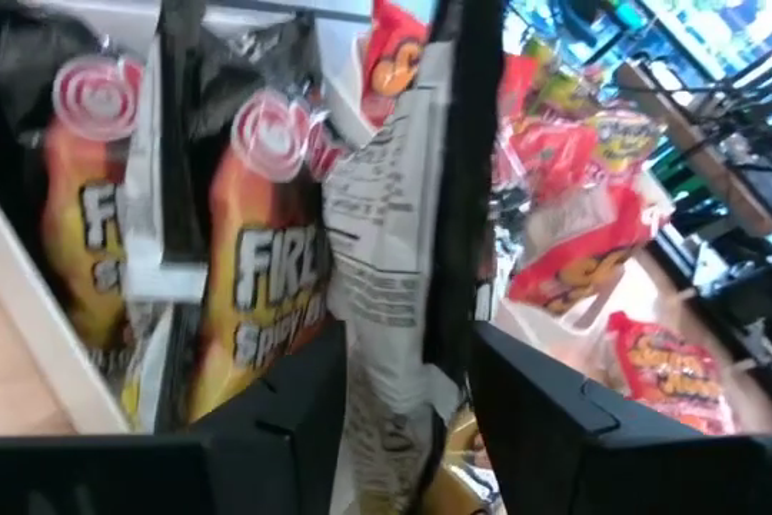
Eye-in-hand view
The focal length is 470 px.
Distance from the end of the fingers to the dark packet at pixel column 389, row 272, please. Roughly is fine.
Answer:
around 2 cm
